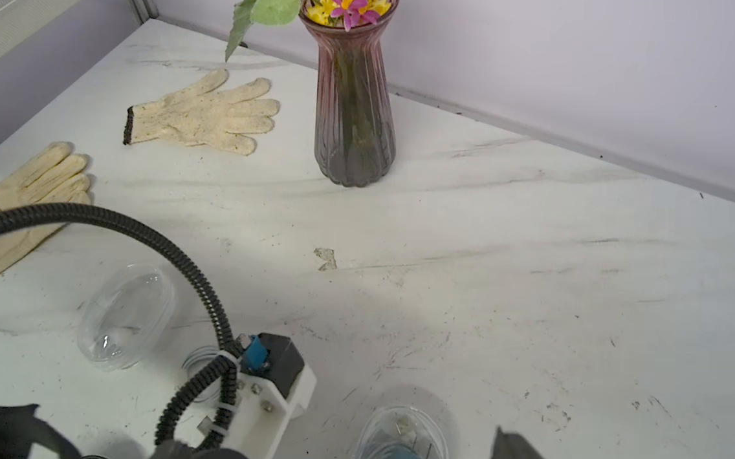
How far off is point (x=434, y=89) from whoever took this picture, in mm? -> It's about 645 millimeters away.
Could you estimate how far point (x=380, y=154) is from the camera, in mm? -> It's 525 millimeters away.
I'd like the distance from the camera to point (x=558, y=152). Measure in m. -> Around 0.583 meters.
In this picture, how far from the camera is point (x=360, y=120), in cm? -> Point (x=360, y=120) sits about 48.1 centimeters away.
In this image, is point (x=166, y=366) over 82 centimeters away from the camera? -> no
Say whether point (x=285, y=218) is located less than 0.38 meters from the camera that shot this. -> no
